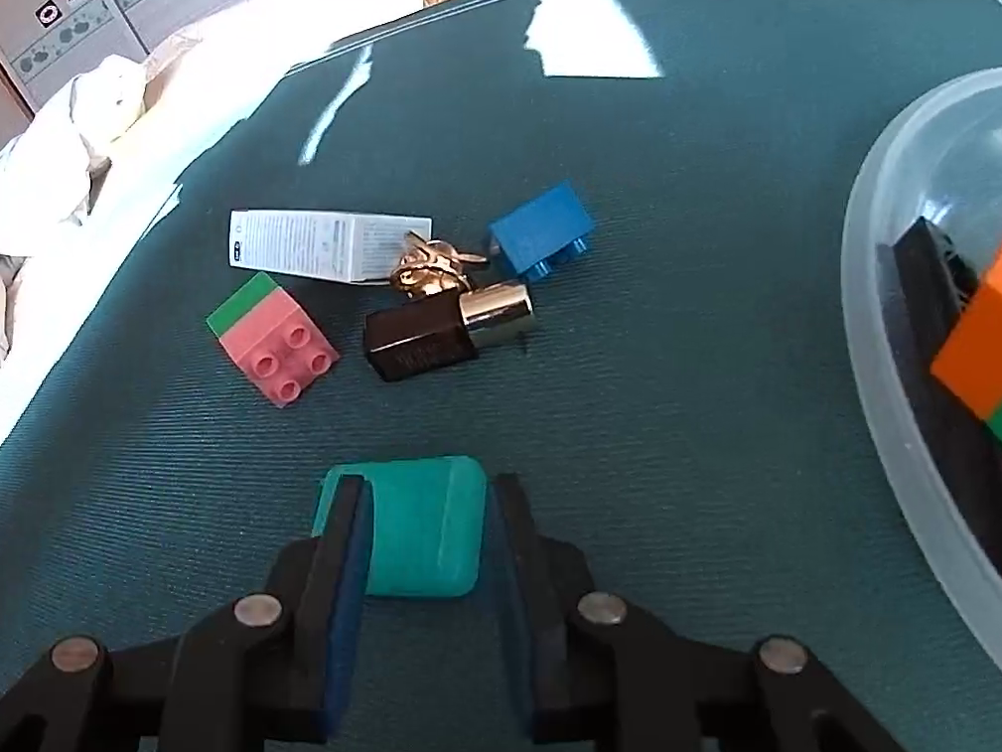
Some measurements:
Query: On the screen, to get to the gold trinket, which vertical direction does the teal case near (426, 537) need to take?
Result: Up.
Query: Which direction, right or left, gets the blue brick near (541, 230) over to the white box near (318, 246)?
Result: Left.
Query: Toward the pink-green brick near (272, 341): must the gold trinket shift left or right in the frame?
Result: Left.
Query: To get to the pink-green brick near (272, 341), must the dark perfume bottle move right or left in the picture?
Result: Left.
